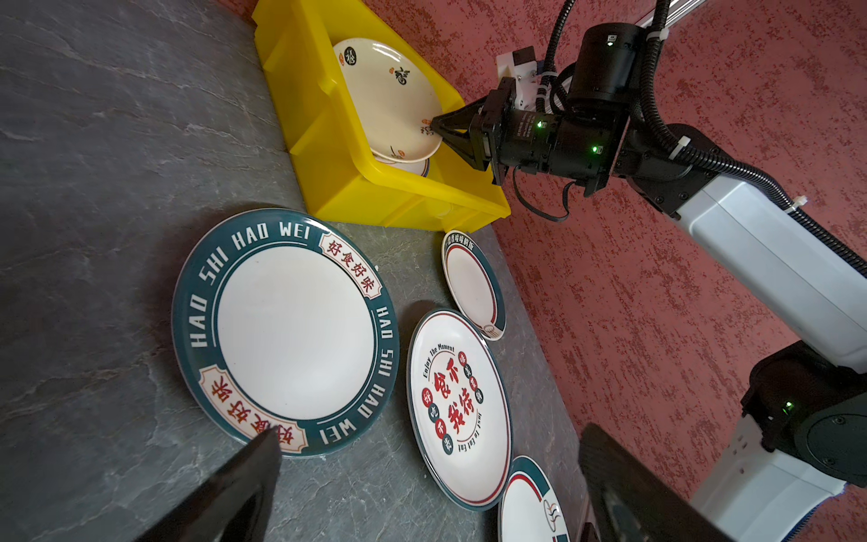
Considering the yellow plastic bin near x=353, y=189 and the HAO SHI HAO WEI plate near x=284, y=324, which is closer to the gripper's fingertip position?
=> The HAO SHI HAO WEI plate
Against the yellow plastic bin near x=353, y=189, is the teal-rimmed plate near x=474, y=287 nearer to or farther from the camera? Reply closer or farther.
=> Farther
Which side of the jaws is the cream plate near x=395, y=100 on in the picture, left or right?
=> Left
Using the cream plate near x=395, y=100 as the baseline, is the HAO SHI HAO WEI plate near x=284, y=324 farther from the camera or closer to it?
=> Closer
